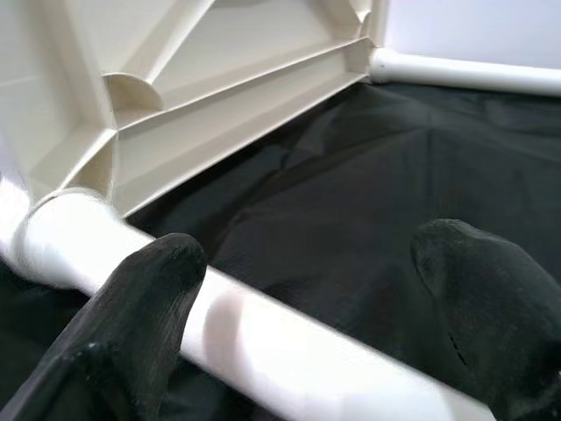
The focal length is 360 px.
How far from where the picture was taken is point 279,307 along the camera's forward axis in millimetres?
126

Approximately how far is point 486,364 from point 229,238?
144 mm

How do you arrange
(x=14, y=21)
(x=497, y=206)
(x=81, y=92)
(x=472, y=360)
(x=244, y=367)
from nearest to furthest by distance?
(x=472, y=360) < (x=244, y=367) < (x=14, y=21) < (x=81, y=92) < (x=497, y=206)

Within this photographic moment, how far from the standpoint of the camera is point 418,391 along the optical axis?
100 mm

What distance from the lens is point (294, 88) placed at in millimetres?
393

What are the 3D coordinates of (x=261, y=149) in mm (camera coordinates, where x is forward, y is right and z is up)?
(302, -17, 48)

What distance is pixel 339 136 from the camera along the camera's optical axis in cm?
32.6

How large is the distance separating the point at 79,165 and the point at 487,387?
0.18 meters

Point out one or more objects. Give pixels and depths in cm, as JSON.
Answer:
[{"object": "tabletop", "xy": [220, 79], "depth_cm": 28.2}]

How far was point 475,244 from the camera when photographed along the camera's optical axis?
0.250 ft

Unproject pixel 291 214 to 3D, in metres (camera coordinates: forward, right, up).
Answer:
(0.215, 0.006, -0.005)

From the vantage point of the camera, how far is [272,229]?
0.20 meters

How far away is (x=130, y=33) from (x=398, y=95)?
338 mm

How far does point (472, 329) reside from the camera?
73 mm

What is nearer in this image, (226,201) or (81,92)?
(81,92)

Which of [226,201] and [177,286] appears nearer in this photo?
[177,286]

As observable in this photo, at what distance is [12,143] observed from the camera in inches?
6.28

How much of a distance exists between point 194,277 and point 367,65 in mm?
470
